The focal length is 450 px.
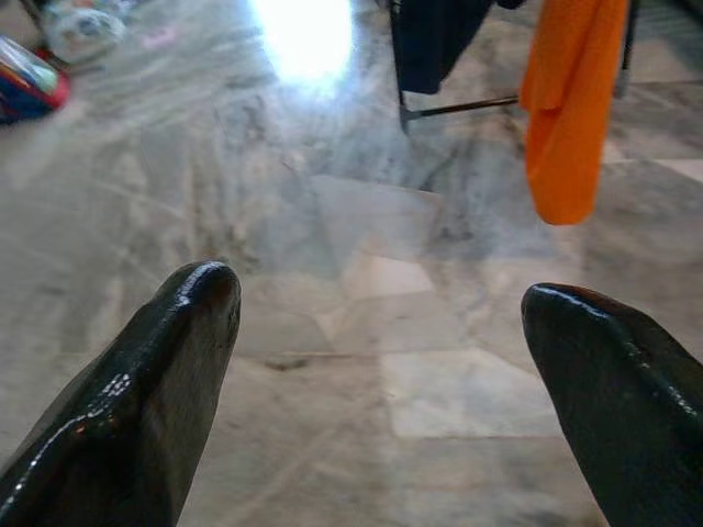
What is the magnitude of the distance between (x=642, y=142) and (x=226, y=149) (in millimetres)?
1037

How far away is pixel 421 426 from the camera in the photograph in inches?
28.66

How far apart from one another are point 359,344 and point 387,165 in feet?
1.568

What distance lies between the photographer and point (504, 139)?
3.552ft

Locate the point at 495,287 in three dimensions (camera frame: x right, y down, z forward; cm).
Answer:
(27.0, 4.6, 85.0)

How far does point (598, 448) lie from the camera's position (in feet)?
0.243

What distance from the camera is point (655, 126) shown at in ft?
3.410

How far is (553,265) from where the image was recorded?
2.826ft

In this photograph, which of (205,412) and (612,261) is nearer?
(205,412)

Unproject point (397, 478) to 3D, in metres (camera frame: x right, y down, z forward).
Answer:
(0.065, 0.334, 0.687)

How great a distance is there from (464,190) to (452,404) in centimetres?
48.4

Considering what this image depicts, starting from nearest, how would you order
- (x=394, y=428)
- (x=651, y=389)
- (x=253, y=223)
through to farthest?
(x=651, y=389) < (x=394, y=428) < (x=253, y=223)

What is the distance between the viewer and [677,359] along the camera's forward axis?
6.4 cm

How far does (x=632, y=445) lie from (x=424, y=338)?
2.497 ft

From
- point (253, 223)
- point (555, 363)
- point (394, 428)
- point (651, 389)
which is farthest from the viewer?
point (253, 223)

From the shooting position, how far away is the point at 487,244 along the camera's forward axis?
2.972 feet

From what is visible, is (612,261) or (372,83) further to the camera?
(372,83)

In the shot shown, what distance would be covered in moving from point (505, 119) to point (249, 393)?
89.6 cm

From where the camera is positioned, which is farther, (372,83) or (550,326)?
(372,83)

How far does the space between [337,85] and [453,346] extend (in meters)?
0.910

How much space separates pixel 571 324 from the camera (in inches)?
3.26

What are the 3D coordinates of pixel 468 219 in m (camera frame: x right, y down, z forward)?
(0.242, -0.094, 0.950)

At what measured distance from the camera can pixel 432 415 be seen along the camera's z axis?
28.97 inches
